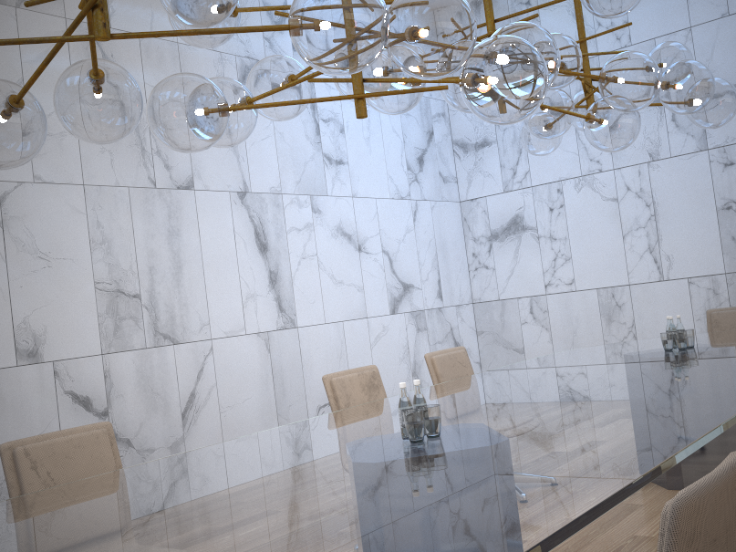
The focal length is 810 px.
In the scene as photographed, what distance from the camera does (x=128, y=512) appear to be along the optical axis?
2.42 m

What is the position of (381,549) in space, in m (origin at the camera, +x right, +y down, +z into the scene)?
(0.03, 0.58, 1.71)

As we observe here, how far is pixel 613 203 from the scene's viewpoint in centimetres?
859

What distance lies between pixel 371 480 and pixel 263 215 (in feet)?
17.0

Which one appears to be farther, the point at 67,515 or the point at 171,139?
the point at 171,139

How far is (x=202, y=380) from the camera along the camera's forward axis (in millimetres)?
6625

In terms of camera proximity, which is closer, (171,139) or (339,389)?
(171,139)

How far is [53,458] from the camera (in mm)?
3359

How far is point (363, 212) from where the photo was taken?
8.43 m

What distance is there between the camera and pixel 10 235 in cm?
557

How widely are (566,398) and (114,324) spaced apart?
3.73 meters

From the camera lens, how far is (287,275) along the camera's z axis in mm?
7495

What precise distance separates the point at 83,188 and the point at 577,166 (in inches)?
207

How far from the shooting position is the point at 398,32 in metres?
2.35

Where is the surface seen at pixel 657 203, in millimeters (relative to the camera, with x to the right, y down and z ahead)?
(3010, -751, 8290)

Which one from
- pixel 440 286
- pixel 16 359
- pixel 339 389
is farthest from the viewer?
pixel 440 286

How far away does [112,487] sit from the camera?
286 cm

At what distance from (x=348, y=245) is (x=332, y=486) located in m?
5.88

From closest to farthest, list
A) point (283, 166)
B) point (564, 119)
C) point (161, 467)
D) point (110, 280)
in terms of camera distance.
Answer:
point (161, 467), point (564, 119), point (110, 280), point (283, 166)

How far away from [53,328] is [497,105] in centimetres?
424

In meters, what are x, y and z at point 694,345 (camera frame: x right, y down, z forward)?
(2.16, 0.46, 5.27)

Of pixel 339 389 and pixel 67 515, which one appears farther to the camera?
pixel 339 389

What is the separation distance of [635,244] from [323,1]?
6.96 metres
